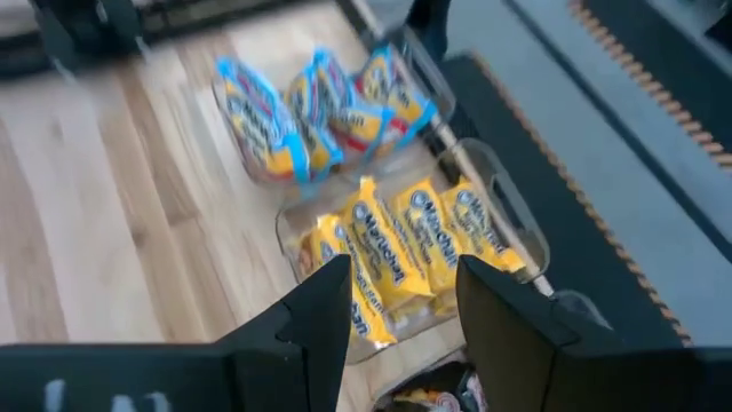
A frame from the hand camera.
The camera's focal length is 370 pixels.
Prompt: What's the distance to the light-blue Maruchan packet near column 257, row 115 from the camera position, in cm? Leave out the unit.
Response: 39.5

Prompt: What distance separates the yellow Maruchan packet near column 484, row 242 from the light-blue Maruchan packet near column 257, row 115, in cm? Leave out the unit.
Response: 28.7

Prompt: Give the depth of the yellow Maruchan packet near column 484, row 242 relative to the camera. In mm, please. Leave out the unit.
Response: 423

